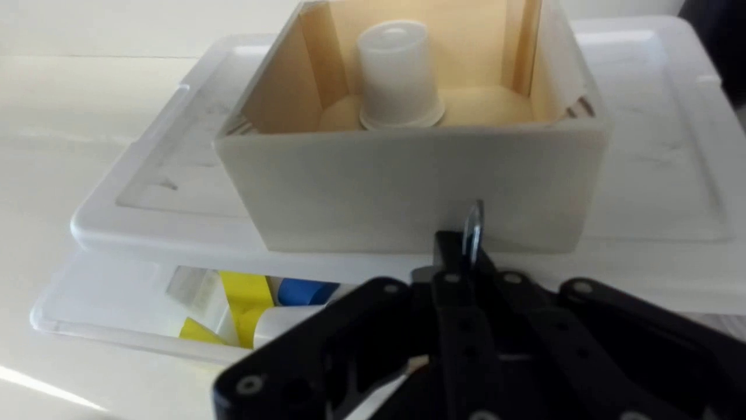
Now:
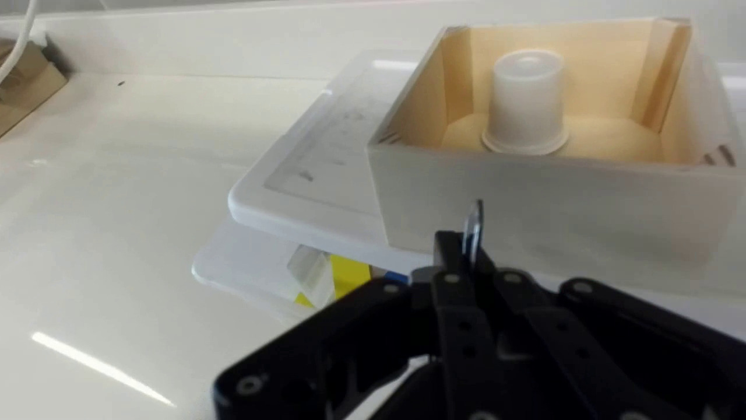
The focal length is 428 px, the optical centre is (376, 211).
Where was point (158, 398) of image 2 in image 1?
out of view
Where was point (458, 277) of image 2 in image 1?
on the gripper
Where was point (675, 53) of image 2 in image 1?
[531, 13]
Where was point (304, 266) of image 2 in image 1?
[189, 286]
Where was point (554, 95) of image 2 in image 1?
[422, 67]
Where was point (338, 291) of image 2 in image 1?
[234, 310]
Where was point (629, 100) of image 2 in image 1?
[498, 66]
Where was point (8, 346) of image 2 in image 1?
out of view
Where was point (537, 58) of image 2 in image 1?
[400, 29]
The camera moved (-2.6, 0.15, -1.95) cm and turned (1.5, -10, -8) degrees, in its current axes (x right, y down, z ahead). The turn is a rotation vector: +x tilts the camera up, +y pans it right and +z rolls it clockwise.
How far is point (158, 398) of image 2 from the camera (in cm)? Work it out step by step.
Same point in image 1: out of view, so can't triangulate
Depth ≈ 33.1 cm
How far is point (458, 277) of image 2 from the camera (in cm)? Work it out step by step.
Same point in image 1: it moves with the camera, so can't triangulate
Depth ≈ 12.6 cm
